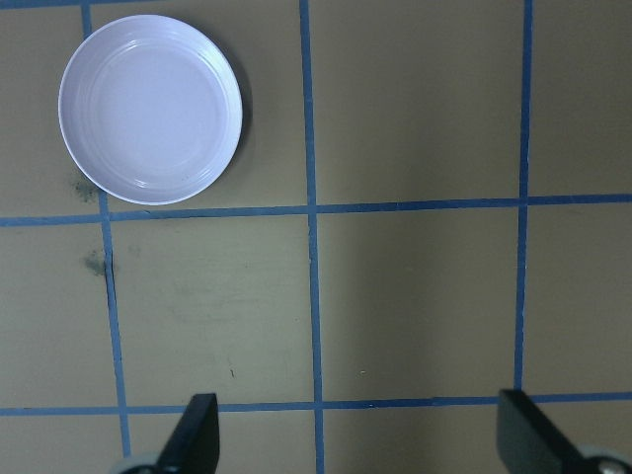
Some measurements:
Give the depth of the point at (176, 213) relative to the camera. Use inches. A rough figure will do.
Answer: 21 inches
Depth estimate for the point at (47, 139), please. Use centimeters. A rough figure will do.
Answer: 52 centimeters
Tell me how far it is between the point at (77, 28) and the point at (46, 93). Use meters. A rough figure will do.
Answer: 0.08 meters
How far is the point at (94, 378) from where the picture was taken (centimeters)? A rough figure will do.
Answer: 56 centimeters
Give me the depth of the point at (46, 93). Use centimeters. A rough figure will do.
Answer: 51 centimeters
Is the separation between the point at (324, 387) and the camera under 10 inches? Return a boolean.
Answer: false
